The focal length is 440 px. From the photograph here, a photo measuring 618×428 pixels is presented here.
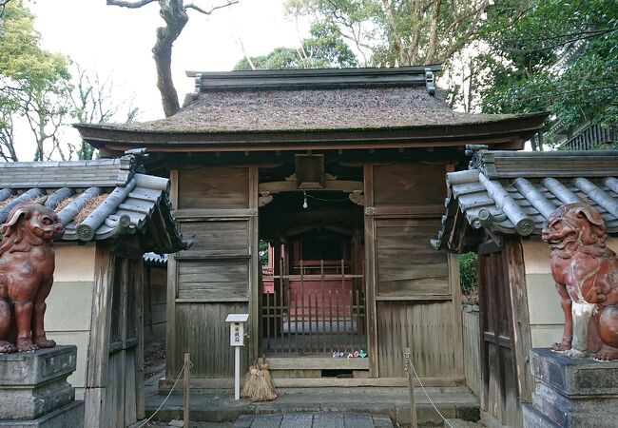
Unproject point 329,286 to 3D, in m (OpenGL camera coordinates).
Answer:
(0.64, -2.28, -13.77)

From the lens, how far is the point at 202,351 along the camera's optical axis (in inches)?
306

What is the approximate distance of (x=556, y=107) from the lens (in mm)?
8969

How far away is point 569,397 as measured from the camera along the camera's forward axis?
3.19m

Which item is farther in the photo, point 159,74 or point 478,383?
point 159,74

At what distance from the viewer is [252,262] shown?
802 centimetres

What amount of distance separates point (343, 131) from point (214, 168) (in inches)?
103

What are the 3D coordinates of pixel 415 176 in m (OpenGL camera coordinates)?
(2.00, 0.71, -8.27)

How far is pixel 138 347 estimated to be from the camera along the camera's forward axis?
20.5 feet

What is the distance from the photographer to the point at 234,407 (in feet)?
22.5

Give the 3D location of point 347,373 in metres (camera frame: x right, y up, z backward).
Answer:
(0.71, -2.92, -8.03)

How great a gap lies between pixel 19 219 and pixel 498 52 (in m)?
19.4

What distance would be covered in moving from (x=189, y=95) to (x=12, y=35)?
1367cm

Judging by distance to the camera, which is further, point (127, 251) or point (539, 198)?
point (127, 251)

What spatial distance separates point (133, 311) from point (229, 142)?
3129 mm

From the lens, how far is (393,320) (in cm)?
788

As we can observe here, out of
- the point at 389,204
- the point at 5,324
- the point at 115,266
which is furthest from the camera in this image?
the point at 389,204

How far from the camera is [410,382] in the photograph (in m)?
5.50

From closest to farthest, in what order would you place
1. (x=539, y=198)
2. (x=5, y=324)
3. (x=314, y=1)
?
(x=5, y=324), (x=539, y=198), (x=314, y=1)

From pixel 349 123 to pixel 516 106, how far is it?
4.00m

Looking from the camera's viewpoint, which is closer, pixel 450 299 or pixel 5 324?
pixel 5 324

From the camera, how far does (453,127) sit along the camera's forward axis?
7312 millimetres

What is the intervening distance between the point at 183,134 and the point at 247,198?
1654 millimetres
